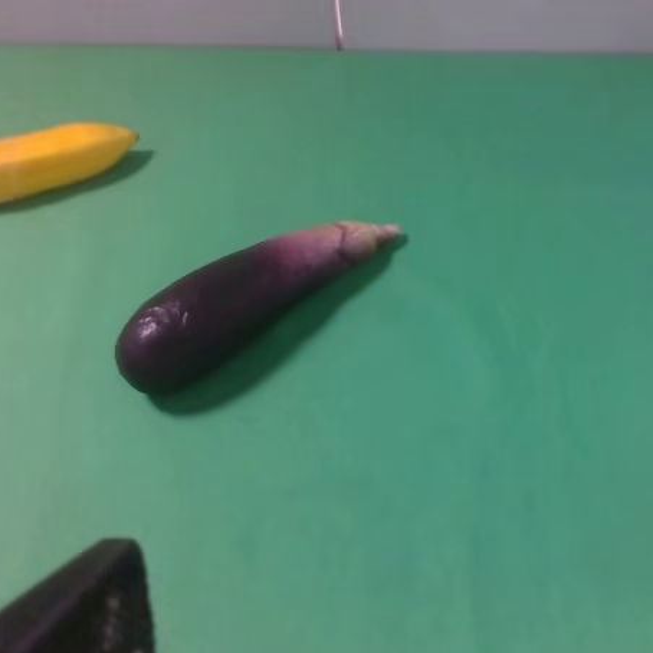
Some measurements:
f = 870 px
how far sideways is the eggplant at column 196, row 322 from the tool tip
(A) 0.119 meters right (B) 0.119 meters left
B
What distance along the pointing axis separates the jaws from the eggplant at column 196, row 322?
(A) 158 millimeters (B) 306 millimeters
B
